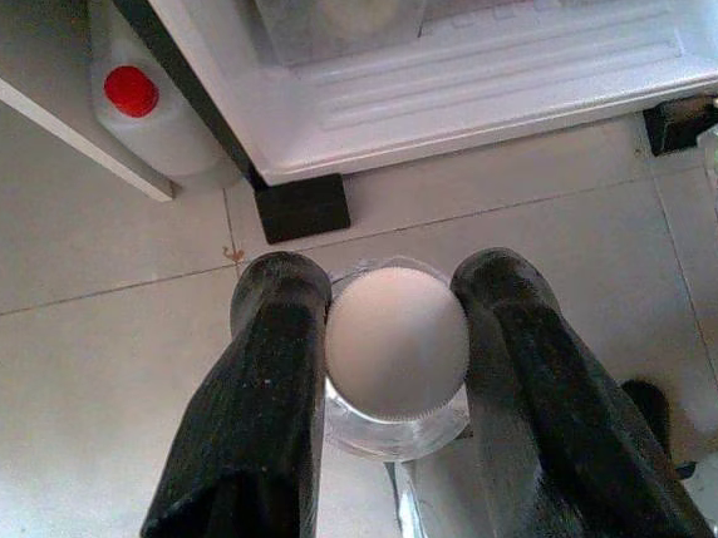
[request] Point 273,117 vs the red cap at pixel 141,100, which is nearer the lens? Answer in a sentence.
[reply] Of point 273,117 and the red cap at pixel 141,100, the shallower in depth is the red cap at pixel 141,100.
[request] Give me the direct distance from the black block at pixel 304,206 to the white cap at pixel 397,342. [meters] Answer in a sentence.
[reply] As the crow flies, the black block at pixel 304,206 to the white cap at pixel 397,342 is 0.549 m.
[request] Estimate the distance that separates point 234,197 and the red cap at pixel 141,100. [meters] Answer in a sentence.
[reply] The distance of point 234,197 from the red cap at pixel 141,100 is about 0.234 m.
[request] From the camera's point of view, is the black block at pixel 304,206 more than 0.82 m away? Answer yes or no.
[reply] no
